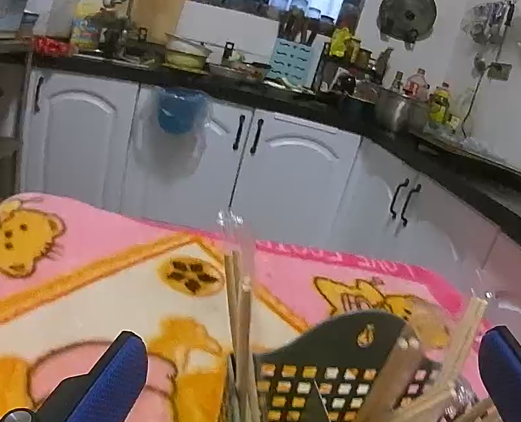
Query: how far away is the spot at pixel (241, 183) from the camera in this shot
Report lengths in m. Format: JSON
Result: {"estimate_m": 1.48}
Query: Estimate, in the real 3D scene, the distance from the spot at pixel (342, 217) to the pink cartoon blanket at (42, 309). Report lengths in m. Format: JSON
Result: {"estimate_m": 1.25}
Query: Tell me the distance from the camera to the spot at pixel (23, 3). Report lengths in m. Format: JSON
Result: {"estimate_m": 1.08}
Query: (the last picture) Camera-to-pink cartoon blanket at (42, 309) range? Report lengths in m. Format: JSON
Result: {"estimate_m": 0.39}
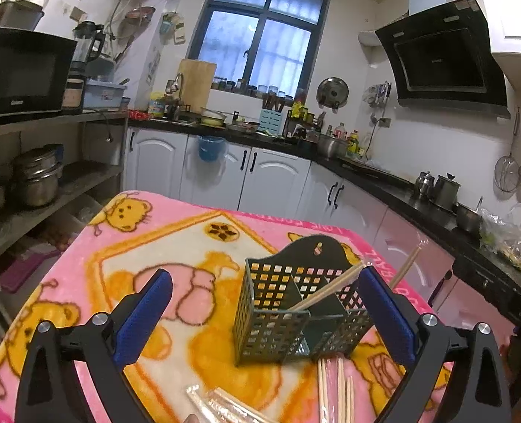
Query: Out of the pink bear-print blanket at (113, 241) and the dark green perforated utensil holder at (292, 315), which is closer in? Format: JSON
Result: {"estimate": "dark green perforated utensil holder"}
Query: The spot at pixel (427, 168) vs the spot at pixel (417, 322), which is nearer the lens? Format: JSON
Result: {"estimate": "spot at pixel (417, 322)"}
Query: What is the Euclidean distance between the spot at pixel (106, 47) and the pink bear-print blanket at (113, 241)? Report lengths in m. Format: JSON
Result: {"estimate_m": 1.58}
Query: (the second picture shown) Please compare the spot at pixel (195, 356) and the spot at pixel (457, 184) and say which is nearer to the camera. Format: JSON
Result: {"estimate": "spot at pixel (195, 356)"}
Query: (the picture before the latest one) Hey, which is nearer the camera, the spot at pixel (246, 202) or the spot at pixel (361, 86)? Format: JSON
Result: {"estimate": "spot at pixel (246, 202)"}
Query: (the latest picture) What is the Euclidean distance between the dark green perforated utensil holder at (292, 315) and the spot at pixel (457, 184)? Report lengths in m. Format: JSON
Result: {"estimate_m": 1.11}
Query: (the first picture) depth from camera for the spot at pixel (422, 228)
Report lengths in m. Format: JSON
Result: {"estimate_m": 0.99}
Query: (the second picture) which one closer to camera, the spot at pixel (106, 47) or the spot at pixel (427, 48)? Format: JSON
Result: {"estimate": "spot at pixel (427, 48)"}
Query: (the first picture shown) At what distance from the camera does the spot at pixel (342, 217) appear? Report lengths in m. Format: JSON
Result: {"estimate_m": 1.51}
